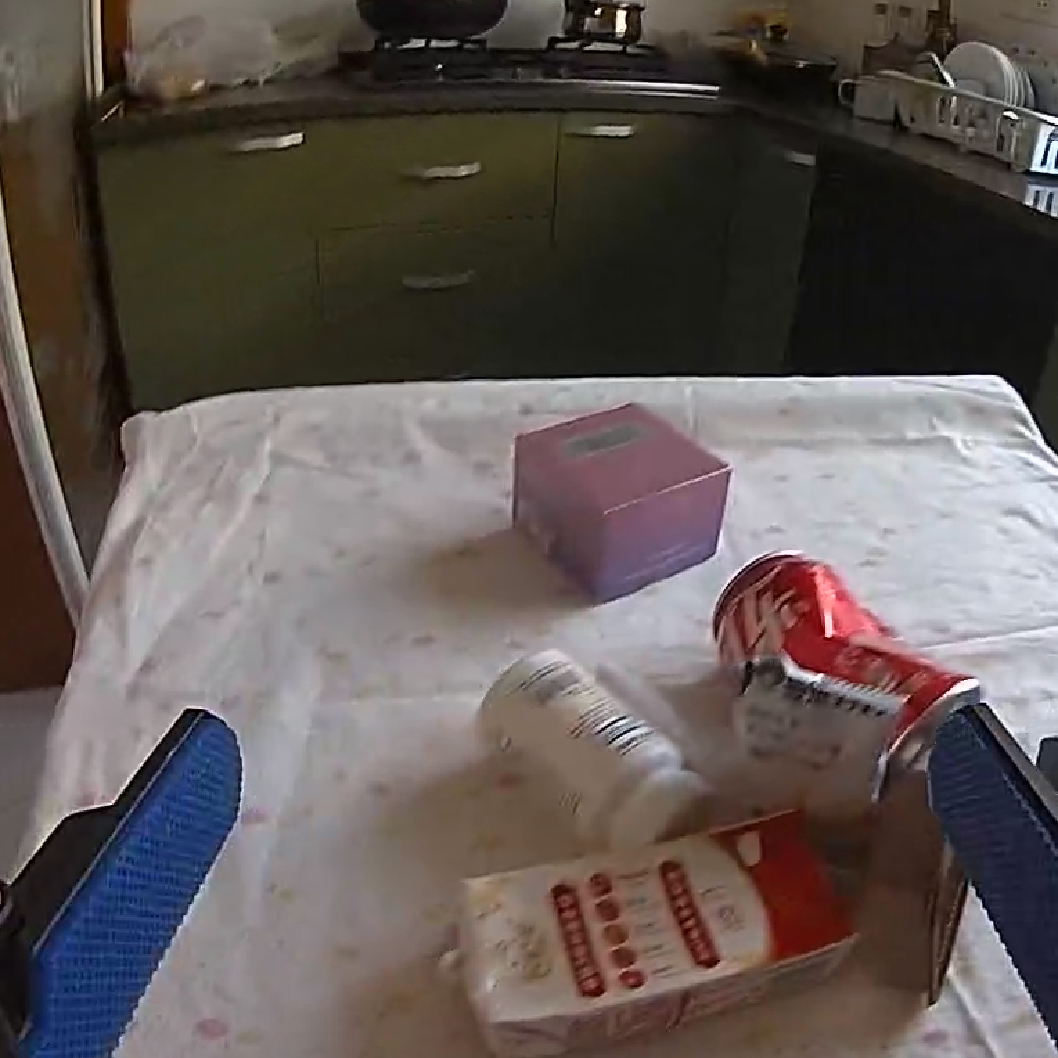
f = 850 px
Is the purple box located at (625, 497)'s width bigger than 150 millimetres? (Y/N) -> N
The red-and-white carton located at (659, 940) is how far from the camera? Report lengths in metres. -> 0.224 metres
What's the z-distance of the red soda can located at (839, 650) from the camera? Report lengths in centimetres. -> 29.4 centimetres
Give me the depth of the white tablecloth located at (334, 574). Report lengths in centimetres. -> 40.6 centimetres
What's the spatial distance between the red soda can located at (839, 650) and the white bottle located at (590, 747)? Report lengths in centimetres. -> 9.7 centimetres
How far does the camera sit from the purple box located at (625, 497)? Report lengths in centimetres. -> 38.4 centimetres
